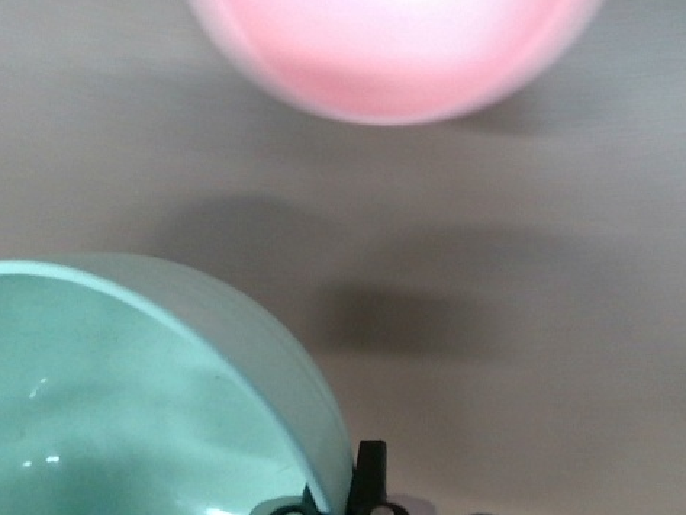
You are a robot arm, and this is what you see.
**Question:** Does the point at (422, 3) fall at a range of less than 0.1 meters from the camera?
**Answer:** no

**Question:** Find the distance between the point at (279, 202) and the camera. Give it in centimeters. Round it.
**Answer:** about 26 centimeters

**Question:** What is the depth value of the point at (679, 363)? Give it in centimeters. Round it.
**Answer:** about 22 centimeters

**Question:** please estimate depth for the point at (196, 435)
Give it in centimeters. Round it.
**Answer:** about 20 centimeters

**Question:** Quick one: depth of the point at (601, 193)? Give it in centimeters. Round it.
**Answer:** about 22 centimeters

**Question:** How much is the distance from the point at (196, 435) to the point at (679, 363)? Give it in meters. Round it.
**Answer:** about 0.19 meters

